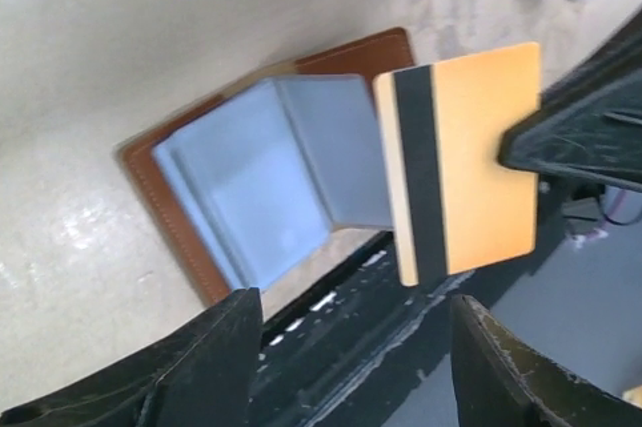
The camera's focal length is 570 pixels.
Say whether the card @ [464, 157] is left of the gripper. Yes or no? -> no
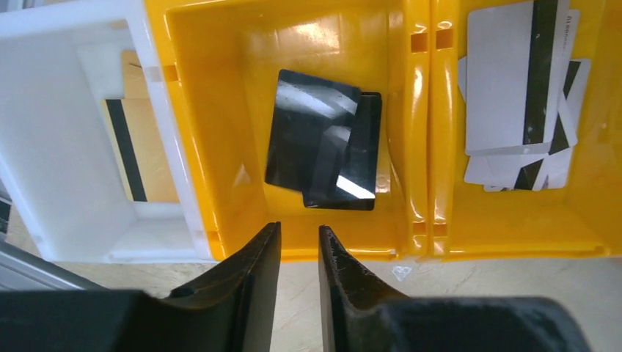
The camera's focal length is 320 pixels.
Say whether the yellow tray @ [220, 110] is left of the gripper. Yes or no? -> yes
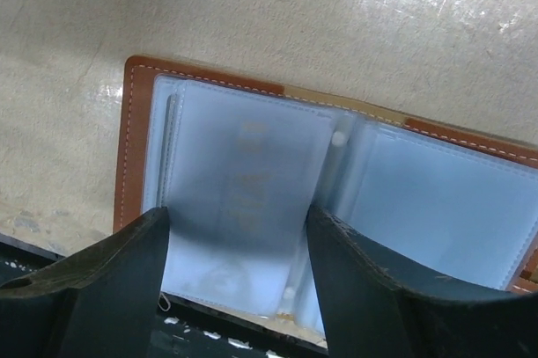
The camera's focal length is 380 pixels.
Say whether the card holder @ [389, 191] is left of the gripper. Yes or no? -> no
